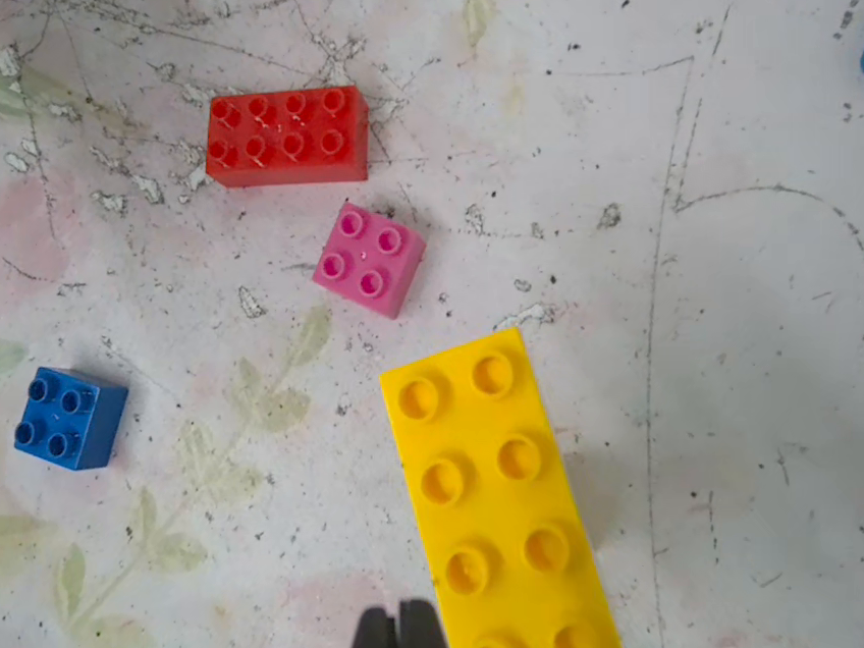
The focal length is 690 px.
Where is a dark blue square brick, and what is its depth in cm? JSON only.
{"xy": [73, 410], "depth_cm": 27.0}
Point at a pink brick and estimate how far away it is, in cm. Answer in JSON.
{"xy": [372, 253], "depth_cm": 25.6}
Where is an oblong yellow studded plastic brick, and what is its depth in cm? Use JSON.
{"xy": [522, 601], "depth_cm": 13.2}
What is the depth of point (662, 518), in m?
0.234
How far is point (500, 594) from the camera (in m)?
0.134
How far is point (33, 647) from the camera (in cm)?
27.8
